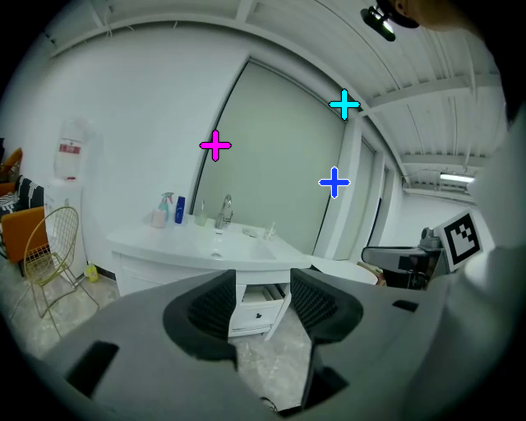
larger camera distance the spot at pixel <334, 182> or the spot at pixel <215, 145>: the spot at pixel <334, 182>
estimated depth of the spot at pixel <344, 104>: 123.1 centimeters
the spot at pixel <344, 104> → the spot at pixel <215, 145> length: 179.8 centimeters
